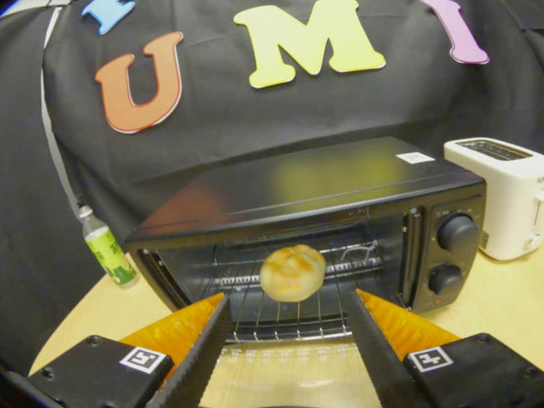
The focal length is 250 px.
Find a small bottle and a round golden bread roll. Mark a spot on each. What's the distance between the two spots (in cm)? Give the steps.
Small bottle: pixel (107, 246), depth ≈ 38.1 cm
Round golden bread roll: pixel (292, 273), depth ≈ 22.8 cm
Offset across the image ≈ 35.2 cm
Depth offset = 38.1 − 22.8 = 15.3 cm
Distance = √(offset across the image² + depth offset²) = √(35.2² + 15.3²) = 38.4 cm
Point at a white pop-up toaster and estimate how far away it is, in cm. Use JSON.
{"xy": [504, 200], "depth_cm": 23.2}
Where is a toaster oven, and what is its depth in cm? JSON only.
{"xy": [308, 227], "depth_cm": 17.5}
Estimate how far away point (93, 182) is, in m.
0.623
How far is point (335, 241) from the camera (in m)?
0.373
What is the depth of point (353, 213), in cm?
17.0
